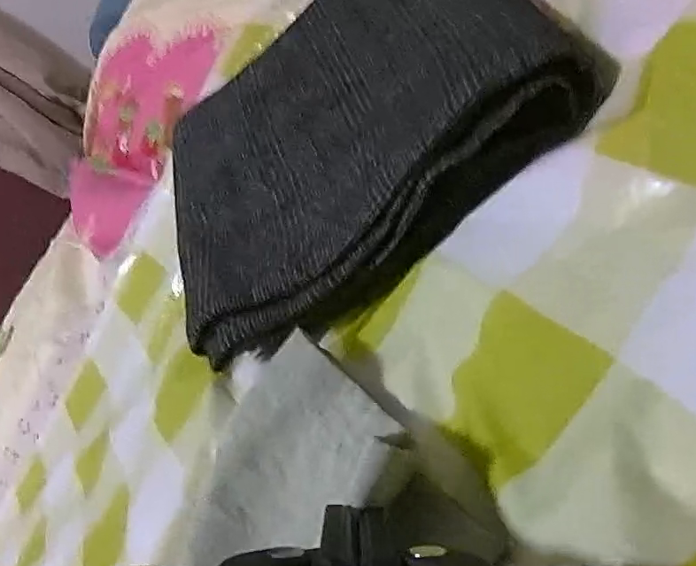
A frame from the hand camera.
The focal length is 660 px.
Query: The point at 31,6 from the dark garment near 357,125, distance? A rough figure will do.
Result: approx. 2297mm
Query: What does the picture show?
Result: A folded dark striped cloth and a light grey cloth lie on a green and white checked covering, with the tip of a black gripper at the bottom edge.
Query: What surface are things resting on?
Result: A green and white checked covering
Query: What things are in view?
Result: Folded dark cloth, light grey cloth, checked covering, black gripper
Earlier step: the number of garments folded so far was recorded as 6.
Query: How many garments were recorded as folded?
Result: 6 garments
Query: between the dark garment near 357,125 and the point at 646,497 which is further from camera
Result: the dark garment near 357,125
